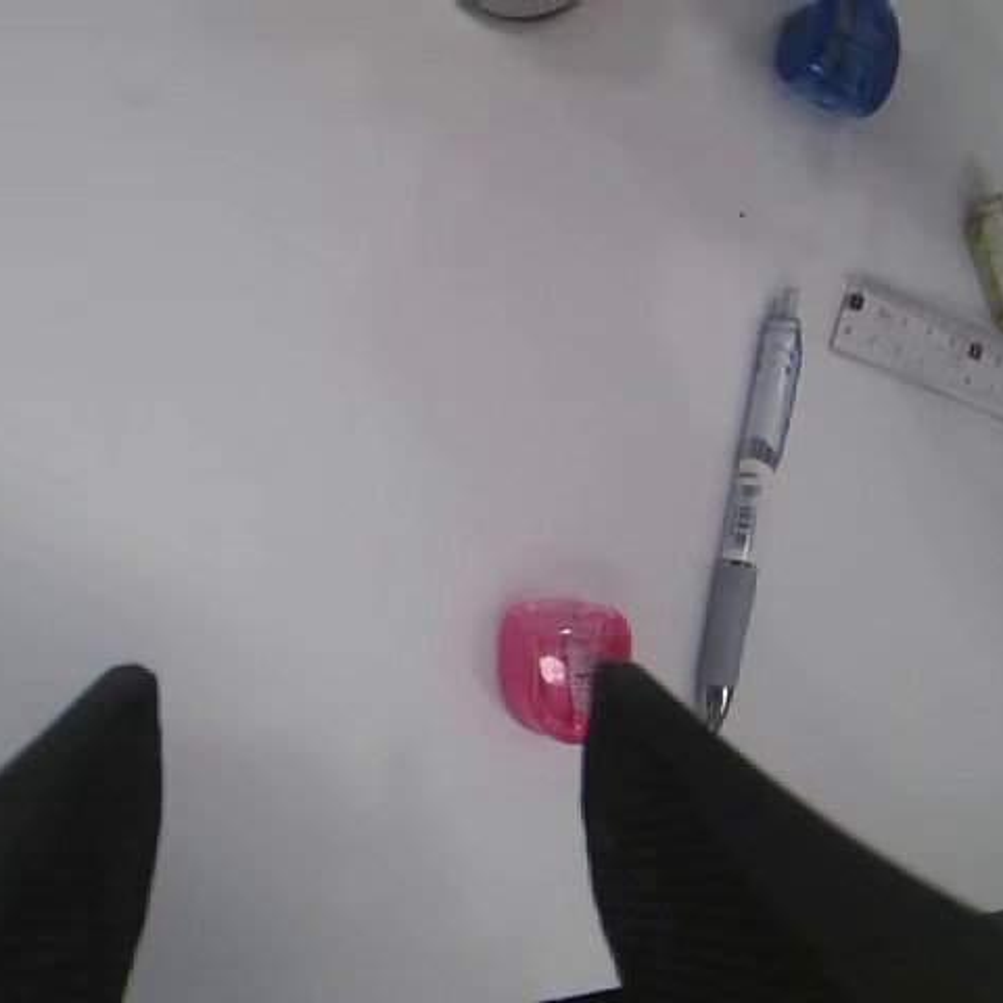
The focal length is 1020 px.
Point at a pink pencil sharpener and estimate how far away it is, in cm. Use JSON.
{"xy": [556, 642], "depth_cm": 30.0}
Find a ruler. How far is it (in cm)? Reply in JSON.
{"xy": [895, 333], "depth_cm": 36.3}
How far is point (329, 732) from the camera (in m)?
0.294
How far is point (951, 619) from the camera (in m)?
0.365
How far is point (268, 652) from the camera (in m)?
0.291
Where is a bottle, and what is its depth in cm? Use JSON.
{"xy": [836, 61], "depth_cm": 34.7}
